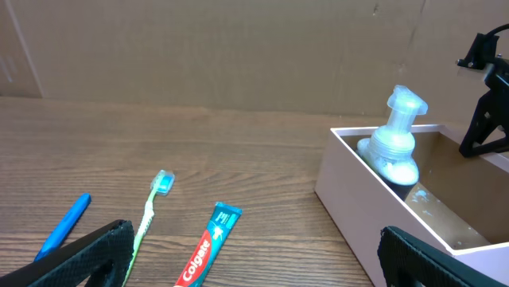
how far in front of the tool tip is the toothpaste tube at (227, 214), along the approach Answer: 17.5 cm.
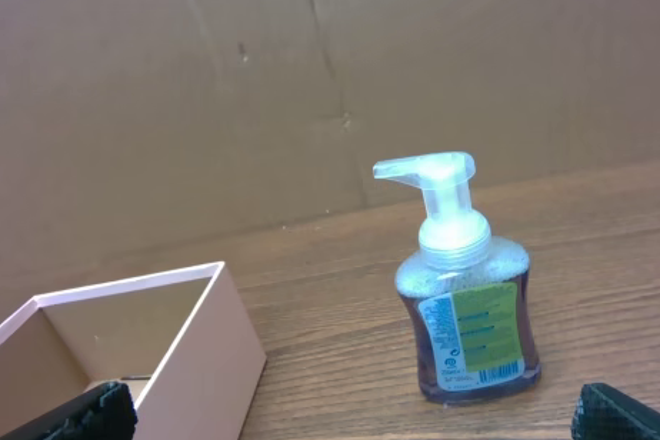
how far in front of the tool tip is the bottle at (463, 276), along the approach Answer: 16.5 cm.
